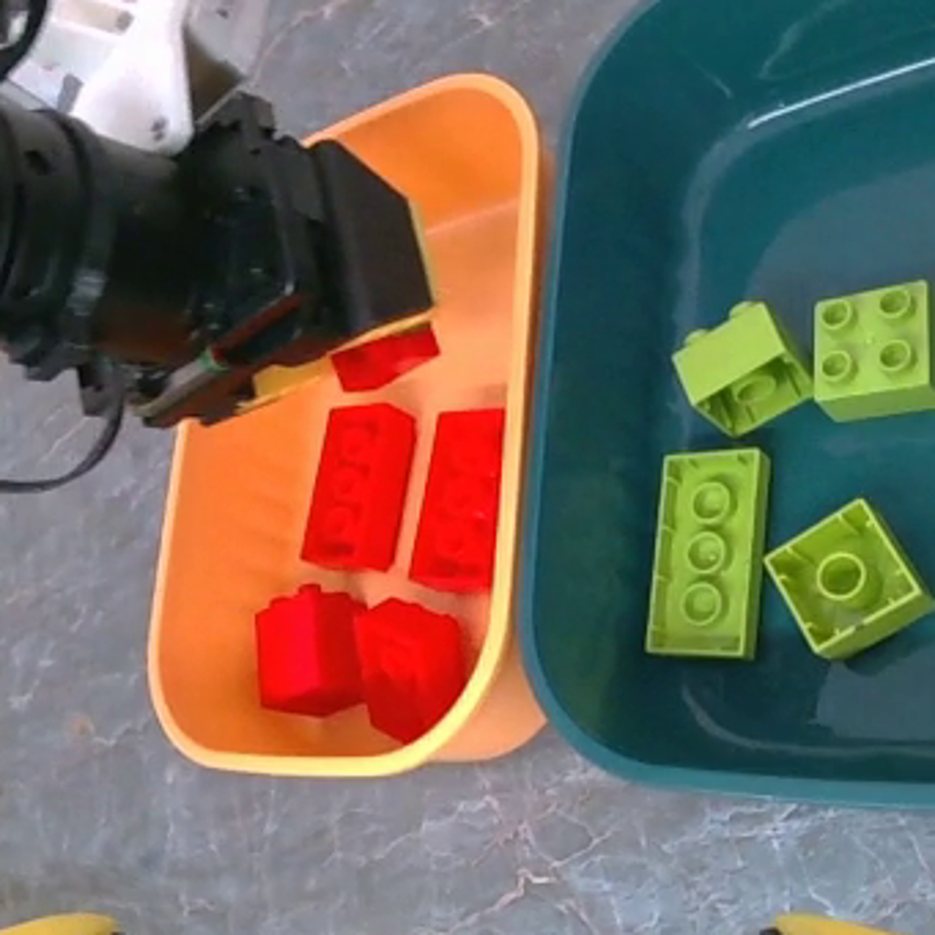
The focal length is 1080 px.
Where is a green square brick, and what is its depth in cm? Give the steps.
Position in the image: (878, 338)
Edge pixels: (868, 291), (887, 416)
Size in the image = sqrt((887 - 868)**2 + (416 - 291)**2) = 126 px
Physical size ~ 3.6 cm
Distance = focal length * physical size / size in the image = 1080 * 3.6 / 126 = 30.9 cm
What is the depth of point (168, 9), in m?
0.300
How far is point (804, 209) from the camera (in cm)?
34.8
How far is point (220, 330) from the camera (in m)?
0.280
